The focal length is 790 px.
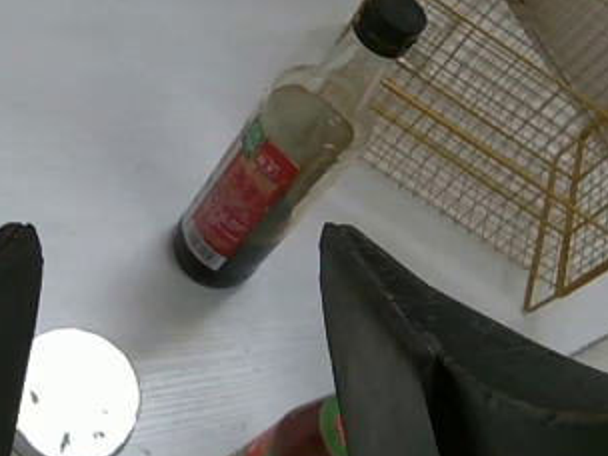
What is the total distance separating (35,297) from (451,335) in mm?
81

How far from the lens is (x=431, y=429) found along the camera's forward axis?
79 millimetres

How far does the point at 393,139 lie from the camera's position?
71.8cm

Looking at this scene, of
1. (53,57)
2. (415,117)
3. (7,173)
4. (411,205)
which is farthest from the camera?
(415,117)

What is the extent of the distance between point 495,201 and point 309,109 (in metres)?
0.36

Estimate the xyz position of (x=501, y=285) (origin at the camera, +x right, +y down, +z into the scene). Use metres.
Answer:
(0.162, 0.046, 0.682)

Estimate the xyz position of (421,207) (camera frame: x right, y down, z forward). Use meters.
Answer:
(0.098, -0.019, 0.686)

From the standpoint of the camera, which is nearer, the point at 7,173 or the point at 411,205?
the point at 7,173

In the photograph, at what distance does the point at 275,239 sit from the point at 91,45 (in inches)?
9.54

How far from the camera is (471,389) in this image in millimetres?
75

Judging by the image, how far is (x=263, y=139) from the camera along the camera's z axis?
1.429 ft

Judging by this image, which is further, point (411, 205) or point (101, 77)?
point (411, 205)

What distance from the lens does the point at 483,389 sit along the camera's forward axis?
0.07 metres

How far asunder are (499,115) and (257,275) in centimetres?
37.3

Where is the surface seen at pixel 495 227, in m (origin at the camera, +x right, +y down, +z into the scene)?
(0.166, -0.003, 0.717)

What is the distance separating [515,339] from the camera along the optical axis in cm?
9.4

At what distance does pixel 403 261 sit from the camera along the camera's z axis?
2.111 ft

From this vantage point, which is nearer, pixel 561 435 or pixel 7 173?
pixel 561 435

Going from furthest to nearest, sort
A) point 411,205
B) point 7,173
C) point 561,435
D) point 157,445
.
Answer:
point 411,205, point 7,173, point 157,445, point 561,435

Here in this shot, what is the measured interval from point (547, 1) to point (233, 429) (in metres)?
0.74

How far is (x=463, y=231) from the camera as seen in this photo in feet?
2.28

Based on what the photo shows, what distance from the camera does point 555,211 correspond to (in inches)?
29.80

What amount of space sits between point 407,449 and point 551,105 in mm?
836
